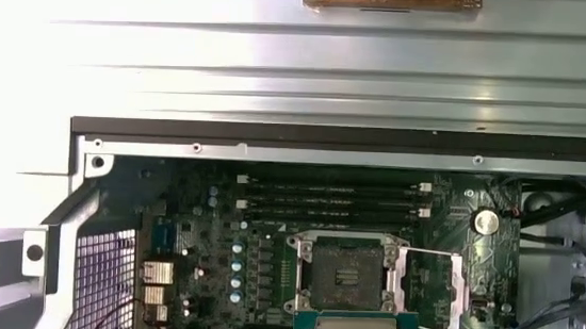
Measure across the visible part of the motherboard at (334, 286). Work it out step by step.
Actual size ≈ 29.8 cm
Opposite edges: (144, 280), (516, 292)
Size in pixels = √((516 − 144)² + (292 − 280)²) = 372 px
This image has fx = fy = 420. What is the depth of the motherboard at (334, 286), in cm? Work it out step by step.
Depth = focal length × actual size / size in pixels = 420 × 29.8 / 372 = 33.6 cm
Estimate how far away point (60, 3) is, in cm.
38.3
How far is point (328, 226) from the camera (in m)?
0.353
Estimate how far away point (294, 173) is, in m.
0.353
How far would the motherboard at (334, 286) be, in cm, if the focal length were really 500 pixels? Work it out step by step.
Depth = focal length × actual size / size in pixels = 500 × 29.8 / 372 = 40.1 cm
